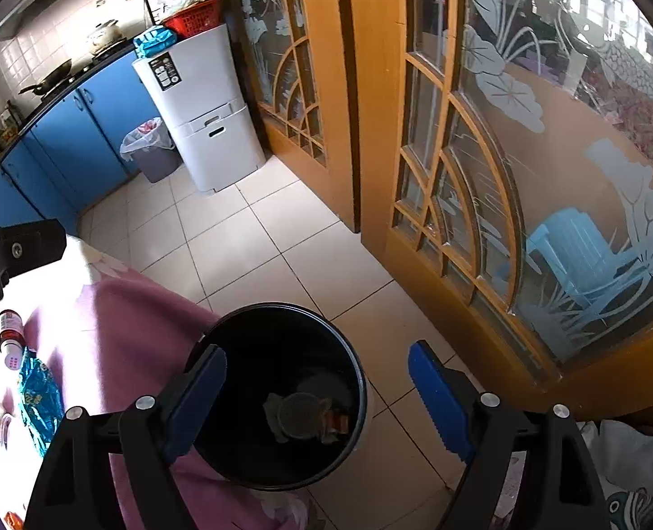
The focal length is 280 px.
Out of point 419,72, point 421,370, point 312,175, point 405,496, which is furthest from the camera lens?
point 312,175

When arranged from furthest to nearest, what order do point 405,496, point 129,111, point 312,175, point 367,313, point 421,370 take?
point 129,111
point 312,175
point 367,313
point 405,496
point 421,370

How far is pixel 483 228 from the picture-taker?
42.3 cm

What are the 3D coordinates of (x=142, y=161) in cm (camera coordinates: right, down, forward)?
(-97.0, -55.9, 115.5)

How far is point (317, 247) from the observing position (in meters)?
0.922

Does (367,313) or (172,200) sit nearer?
(367,313)

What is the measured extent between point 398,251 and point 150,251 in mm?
990

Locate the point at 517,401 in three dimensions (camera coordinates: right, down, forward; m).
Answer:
(0.457, 0.318, 0.479)

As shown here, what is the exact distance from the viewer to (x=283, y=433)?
399mm

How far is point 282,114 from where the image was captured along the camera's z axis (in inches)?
35.07

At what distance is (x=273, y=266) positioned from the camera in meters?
0.901

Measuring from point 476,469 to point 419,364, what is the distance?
5.7 cm

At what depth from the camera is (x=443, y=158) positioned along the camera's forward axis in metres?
0.400

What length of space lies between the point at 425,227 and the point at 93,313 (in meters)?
0.577

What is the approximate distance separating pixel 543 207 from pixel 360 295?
58.7 centimetres

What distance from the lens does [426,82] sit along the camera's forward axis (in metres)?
0.340

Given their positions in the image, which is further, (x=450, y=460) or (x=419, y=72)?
(x=450, y=460)

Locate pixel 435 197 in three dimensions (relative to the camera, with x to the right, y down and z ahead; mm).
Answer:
(207, -128, 485)

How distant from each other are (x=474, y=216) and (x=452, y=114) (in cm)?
17.7

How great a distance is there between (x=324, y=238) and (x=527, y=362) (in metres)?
0.720

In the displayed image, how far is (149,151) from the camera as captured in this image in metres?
1.119

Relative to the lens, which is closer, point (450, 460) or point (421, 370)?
point (421, 370)

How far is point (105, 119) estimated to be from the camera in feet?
3.221
